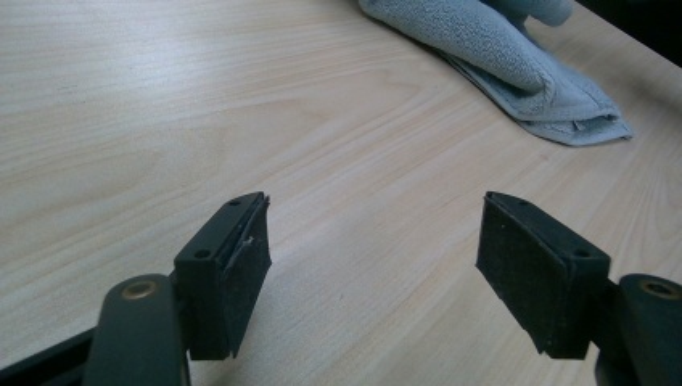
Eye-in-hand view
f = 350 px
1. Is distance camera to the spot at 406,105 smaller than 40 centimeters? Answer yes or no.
Yes.
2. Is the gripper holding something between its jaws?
No, the jaws are open and empty.
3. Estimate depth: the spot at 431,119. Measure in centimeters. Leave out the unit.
22.3
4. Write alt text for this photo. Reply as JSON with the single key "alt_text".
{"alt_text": "Two black gripper jaws, open above a light wood-grain surface, with a folded blue-grey towel at the upper right."}
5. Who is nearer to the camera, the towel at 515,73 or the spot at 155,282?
spot at 155,282
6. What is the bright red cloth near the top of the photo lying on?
The cloth is blue-grey, not red; it's on a wood-grain surface.
